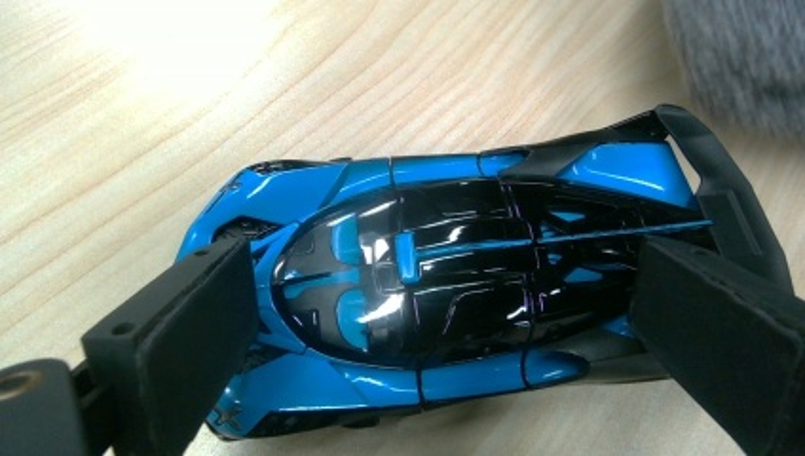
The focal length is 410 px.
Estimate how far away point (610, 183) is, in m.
0.108
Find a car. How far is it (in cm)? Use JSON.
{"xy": [445, 263], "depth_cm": 9.2}
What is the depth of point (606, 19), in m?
0.171
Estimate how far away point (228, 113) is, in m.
0.145
